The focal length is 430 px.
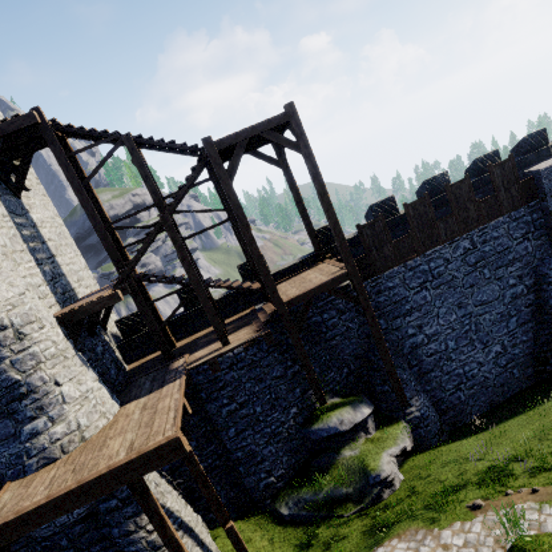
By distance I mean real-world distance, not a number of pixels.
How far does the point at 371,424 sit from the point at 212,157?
11320mm

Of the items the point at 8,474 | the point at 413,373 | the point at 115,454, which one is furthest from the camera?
the point at 413,373

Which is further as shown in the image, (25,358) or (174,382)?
(174,382)

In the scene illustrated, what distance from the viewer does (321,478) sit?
14856 mm

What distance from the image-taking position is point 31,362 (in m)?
11.8

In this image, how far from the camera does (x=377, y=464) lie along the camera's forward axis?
1431 cm

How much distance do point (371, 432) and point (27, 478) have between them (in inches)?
447

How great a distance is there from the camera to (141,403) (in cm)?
1312

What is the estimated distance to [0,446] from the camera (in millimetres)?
11637

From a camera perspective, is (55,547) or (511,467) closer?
(55,547)

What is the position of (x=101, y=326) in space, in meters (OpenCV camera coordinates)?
(-7.43, 2.25, 18.49)

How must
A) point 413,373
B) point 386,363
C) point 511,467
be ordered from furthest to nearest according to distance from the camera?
point 413,373, point 386,363, point 511,467

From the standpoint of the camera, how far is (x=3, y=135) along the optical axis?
1396 centimetres

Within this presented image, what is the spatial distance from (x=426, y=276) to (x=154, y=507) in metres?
13.0

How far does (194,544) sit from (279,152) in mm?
14835

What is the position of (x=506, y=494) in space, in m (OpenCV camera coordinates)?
(6.62, 6.28, 11.44)

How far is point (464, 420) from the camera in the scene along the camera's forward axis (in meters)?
18.4

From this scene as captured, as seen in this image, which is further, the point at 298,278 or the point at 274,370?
the point at 298,278

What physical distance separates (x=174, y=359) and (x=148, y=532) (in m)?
6.10

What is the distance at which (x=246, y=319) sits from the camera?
17925 millimetres

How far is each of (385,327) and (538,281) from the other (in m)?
7.20

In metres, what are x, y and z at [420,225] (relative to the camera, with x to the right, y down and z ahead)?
(5.82, -1.95, 16.98)

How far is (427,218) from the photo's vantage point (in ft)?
55.8
